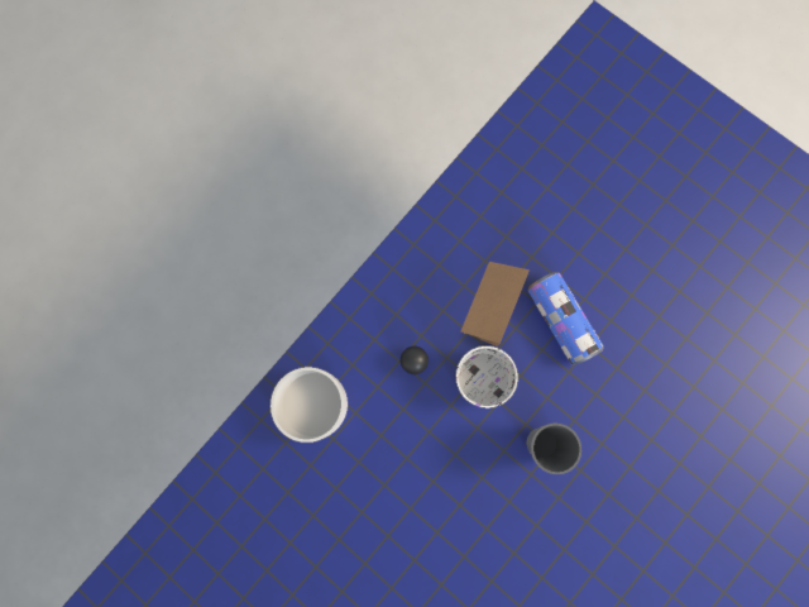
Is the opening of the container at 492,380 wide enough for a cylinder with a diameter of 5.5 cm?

Yes.

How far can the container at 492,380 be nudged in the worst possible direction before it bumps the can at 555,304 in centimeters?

~8.1 cm.

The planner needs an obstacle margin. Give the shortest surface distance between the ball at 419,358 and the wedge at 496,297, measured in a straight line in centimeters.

~6.5 cm.

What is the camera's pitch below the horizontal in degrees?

~81 degrees.

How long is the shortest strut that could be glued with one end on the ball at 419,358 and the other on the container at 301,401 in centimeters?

~9.3 cm.

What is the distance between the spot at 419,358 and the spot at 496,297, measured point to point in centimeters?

~15.0 cm.

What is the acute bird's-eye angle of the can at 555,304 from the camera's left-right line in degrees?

~61 degrees.

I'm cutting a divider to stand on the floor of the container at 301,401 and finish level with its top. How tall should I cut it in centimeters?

~4.8 cm.

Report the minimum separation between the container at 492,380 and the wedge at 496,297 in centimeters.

~1.2 cm.

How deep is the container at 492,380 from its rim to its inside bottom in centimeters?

~6.3 cm.

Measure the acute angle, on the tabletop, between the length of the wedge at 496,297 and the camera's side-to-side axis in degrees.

~67 degrees.

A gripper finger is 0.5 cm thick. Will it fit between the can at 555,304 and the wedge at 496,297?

Yes.

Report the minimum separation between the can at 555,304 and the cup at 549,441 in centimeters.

~9.7 cm.

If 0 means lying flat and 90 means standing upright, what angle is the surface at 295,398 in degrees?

~0 degrees.

